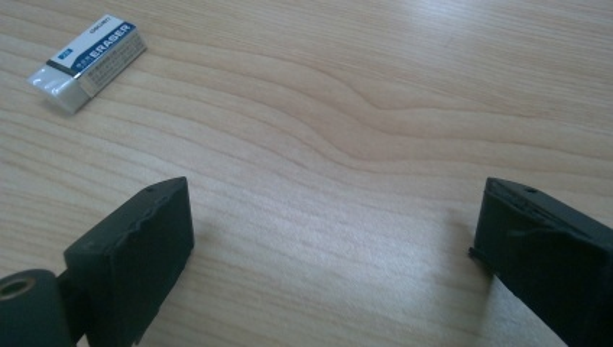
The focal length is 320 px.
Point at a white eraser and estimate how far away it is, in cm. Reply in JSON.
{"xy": [80, 70], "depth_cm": 11.8}
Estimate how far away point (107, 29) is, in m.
0.128
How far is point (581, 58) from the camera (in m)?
0.135
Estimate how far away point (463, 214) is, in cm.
10.3
